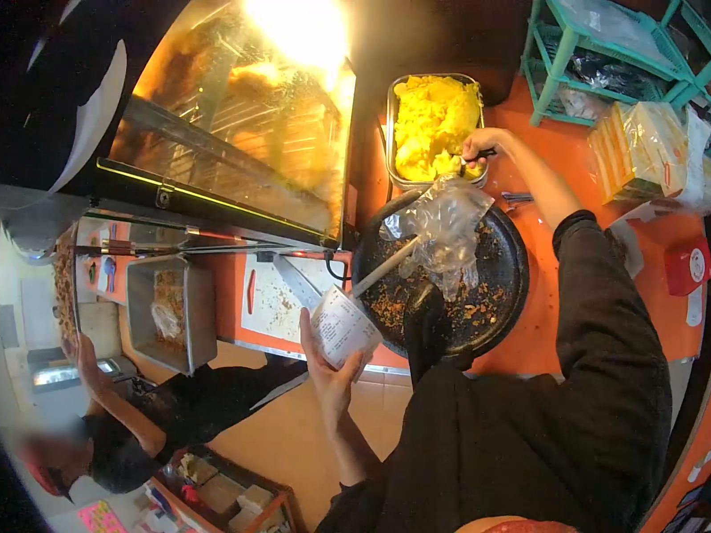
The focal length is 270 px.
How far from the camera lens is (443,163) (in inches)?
19.64

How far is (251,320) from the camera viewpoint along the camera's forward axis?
2.318 feet

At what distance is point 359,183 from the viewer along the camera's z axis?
24.72 inches

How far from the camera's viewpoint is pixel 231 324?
0.73 meters

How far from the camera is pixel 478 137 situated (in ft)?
1.41

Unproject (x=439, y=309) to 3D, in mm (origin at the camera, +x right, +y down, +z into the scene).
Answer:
(164, 85, 515)

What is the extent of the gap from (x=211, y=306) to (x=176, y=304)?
211 millimetres

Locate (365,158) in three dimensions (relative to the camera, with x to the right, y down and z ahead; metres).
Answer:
(0.019, -0.259, 0.621)

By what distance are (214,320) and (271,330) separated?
0.22 meters

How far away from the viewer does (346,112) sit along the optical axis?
50.0cm

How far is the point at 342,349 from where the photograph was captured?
1.131ft

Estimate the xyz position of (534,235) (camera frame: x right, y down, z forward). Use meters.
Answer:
(0.374, -0.070, 0.485)

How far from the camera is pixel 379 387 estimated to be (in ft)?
4.55

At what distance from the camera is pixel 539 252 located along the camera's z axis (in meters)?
0.48
